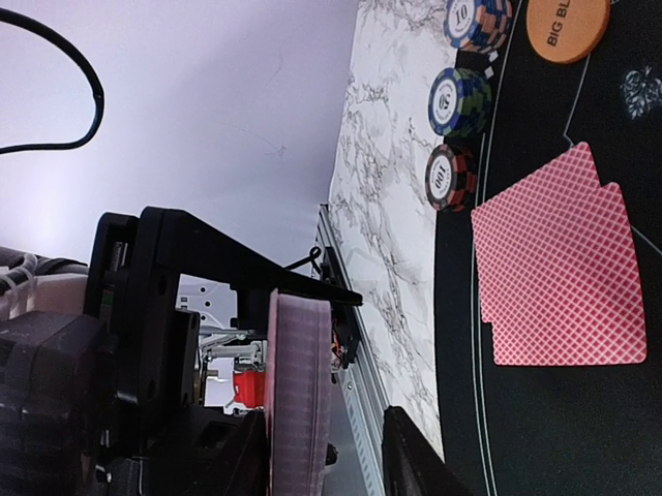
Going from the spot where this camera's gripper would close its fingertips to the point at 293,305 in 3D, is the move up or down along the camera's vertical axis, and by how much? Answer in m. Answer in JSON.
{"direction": "up", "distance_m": 0.036}

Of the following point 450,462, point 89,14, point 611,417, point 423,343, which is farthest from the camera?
point 89,14

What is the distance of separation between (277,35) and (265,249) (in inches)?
16.25

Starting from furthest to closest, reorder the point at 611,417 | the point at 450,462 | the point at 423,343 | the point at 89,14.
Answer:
the point at 89,14 > the point at 423,343 > the point at 450,462 > the point at 611,417

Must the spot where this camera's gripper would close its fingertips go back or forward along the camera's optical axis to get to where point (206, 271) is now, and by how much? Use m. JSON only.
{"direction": "forward", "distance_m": 0.023}

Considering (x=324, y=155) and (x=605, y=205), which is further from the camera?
(x=324, y=155)

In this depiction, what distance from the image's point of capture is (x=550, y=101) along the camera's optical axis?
124 millimetres

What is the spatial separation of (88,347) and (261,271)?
0.074 meters

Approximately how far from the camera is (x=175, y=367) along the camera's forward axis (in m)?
0.148

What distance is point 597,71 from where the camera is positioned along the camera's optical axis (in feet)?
0.316

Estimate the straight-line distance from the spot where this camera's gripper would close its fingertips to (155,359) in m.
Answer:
0.068

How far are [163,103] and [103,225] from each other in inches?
19.40

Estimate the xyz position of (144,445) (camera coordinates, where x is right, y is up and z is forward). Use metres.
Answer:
(-0.070, -0.079, 0.113)

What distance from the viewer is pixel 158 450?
4.20 inches

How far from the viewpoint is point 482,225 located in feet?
0.587

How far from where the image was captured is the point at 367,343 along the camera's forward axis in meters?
0.375

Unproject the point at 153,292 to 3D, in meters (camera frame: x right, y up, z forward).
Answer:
(-0.058, -0.016, 0.112)

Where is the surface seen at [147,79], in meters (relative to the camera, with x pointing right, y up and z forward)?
(-0.280, 0.267, 0.481)

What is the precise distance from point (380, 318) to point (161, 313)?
0.827 ft

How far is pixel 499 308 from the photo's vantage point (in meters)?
0.162

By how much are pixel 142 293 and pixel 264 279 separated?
4.3 cm

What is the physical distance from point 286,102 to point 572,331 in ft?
1.732

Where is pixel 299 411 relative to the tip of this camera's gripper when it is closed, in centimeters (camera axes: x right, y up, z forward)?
(-0.7, 0.9, -0.9)

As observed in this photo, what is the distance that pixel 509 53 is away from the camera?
0.480 feet

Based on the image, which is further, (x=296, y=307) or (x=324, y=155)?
(x=324, y=155)

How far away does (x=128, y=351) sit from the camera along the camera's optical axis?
105mm

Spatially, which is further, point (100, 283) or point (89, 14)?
point (89, 14)
